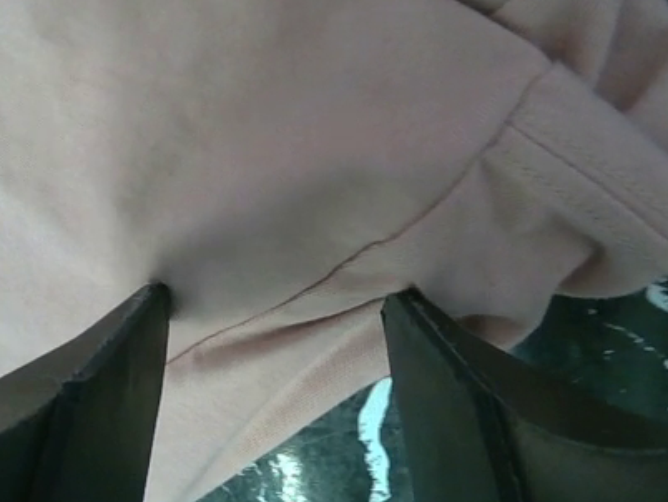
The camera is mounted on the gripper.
From the viewpoint of this photo, point (298, 361) is 15.4 cm away.
The depth of point (392, 331) is 14.3 cm.
In camera coordinates, point (569, 295) has a depth of 13.9 cm.
Measured from the camera, the farther of point (165, 449) and point (379, 10) is point (165, 449).
